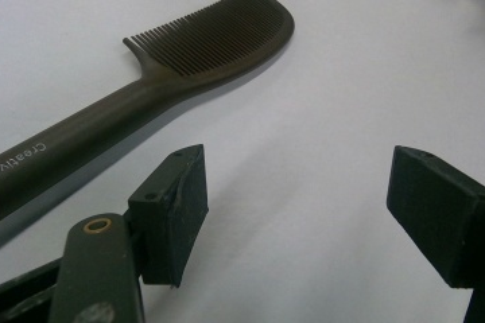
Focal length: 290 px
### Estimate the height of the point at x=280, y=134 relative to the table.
~0.0 cm

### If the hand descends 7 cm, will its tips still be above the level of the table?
no

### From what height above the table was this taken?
~13.2 cm

